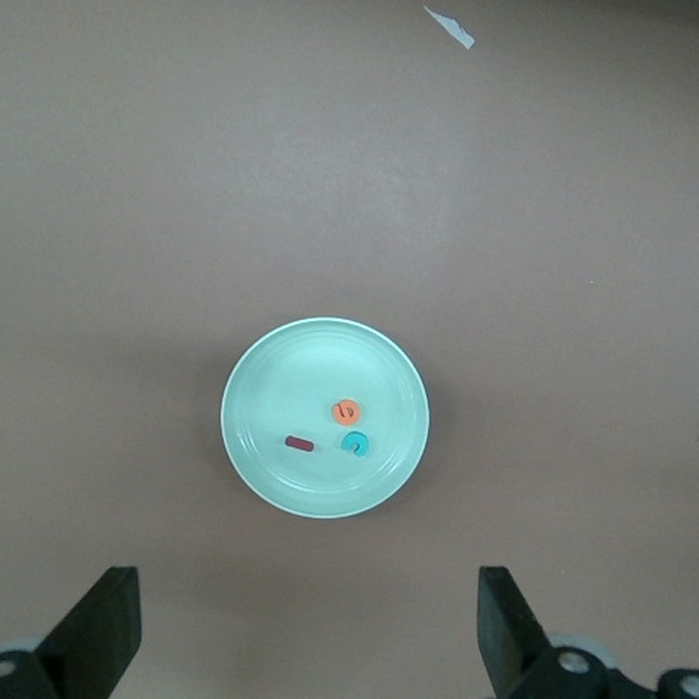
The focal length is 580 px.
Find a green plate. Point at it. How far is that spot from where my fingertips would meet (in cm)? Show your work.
Where the fingertips would meet: at (310, 578), depth: about 16.4 cm
Green plate: at (310, 363), depth: about 56.0 cm
Forward = object depth - fingertip depth = 56.0 - 16.4 = 39.6 cm
Right of the fingertips: about -2.5 cm
Down from the fingertips: about -6.1 cm
Total distance = sqrt(forward^2 + right^2 + down^2) = sqrt(39.6^2 + (-2.5)^2 + (-6.1)^2) = 40.1 cm
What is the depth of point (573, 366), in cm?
56.8
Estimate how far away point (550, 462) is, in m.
0.585
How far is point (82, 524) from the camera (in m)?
0.588
